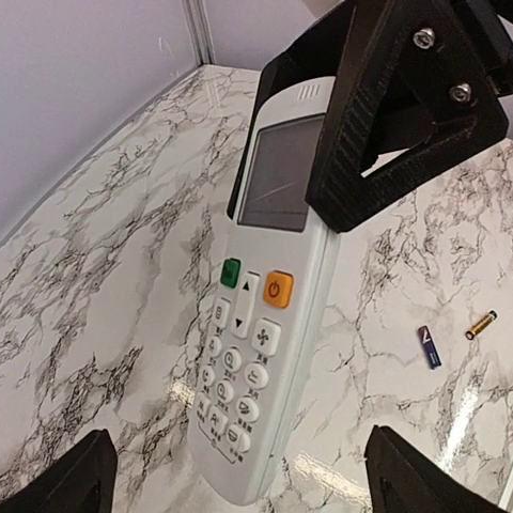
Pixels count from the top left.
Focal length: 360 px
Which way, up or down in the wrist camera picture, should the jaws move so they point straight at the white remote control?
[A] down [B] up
B
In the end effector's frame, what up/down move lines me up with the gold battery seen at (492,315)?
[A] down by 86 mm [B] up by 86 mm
A
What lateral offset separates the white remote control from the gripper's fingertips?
right by 11 mm
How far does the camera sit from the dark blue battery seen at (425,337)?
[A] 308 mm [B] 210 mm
A
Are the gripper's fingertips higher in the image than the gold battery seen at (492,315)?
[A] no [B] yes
A
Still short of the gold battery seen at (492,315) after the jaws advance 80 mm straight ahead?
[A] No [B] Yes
B
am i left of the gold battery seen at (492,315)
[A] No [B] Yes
B
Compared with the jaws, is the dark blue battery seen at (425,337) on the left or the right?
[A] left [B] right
B
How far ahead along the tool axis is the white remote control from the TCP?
29 mm
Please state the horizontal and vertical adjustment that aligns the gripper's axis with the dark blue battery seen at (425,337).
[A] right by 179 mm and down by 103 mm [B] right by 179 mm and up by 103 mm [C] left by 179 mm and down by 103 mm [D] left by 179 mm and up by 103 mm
A
